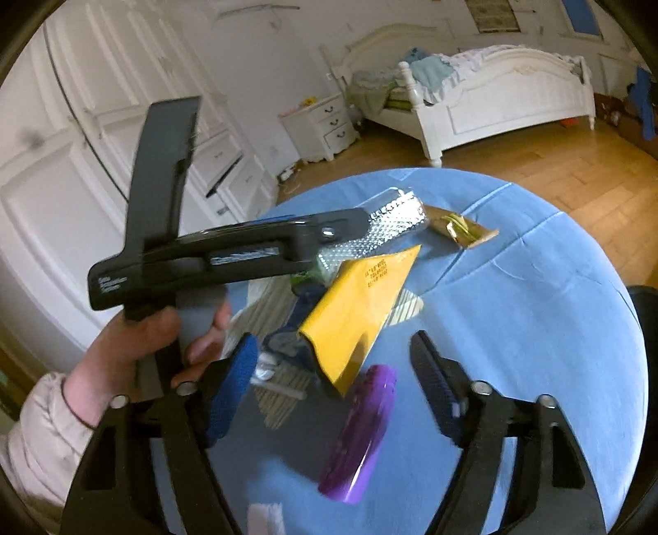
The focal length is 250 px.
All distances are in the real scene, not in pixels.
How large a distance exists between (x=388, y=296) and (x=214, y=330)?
0.379 ft

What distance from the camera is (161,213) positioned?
100mm

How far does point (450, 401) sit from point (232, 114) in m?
2.31

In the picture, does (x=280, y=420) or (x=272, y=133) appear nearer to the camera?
(x=280, y=420)

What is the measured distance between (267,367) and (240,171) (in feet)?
4.53

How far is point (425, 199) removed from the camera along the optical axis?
0.26 meters

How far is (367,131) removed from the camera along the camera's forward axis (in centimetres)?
255.6

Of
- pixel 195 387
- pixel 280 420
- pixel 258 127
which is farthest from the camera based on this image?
pixel 258 127

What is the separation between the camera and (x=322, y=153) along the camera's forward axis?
232.7 cm

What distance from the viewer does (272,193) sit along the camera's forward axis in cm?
203.0

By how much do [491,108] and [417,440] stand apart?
1718mm

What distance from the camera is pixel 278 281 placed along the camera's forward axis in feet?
0.90

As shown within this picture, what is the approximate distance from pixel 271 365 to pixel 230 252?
0.13 meters

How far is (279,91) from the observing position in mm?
2169

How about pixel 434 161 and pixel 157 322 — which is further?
pixel 434 161

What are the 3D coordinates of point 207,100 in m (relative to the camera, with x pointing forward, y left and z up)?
(1.317, 0.855, 1.218)

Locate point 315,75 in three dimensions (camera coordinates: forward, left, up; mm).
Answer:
(2323, 168, 2351)

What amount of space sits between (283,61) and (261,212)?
1984mm

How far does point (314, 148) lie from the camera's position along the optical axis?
2.33 metres

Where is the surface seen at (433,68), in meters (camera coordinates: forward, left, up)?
(0.919, -0.542, 1.076)

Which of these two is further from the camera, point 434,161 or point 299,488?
point 434,161

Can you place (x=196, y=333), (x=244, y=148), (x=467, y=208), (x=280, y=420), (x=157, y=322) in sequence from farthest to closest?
(x=244, y=148), (x=467, y=208), (x=280, y=420), (x=196, y=333), (x=157, y=322)

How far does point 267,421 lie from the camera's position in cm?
16.6
